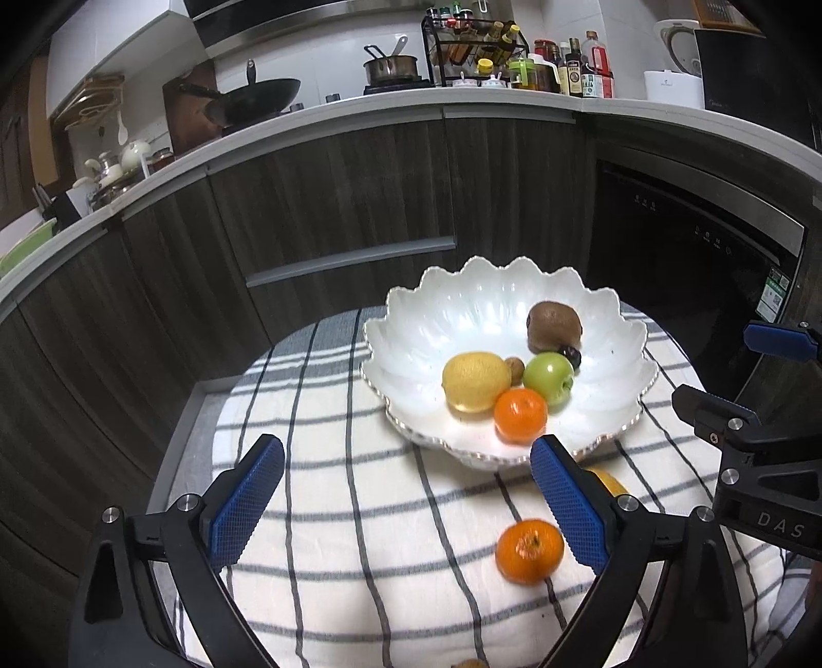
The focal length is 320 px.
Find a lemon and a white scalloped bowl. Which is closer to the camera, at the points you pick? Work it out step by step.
Lemon: pixel (475, 379), depth ≈ 25.1 cm
White scalloped bowl: pixel (478, 307), depth ≈ 37.5 cm
Compare the depths: 25.1 < 37.5
Answer: lemon
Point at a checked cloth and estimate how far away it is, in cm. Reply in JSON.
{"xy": [366, 562], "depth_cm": 19.3}
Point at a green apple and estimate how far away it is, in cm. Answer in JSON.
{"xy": [549, 374], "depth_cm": 25.2}
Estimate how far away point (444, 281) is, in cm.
37.4
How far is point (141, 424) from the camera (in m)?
0.656
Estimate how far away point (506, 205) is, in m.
0.713
